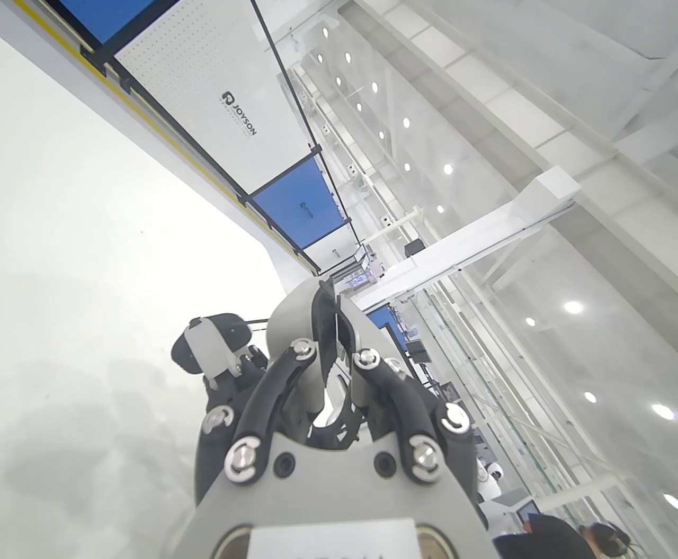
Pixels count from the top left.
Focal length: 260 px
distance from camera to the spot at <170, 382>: 0.28 m
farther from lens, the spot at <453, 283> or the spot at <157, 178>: The spot at <453, 283>
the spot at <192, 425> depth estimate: 0.27 m
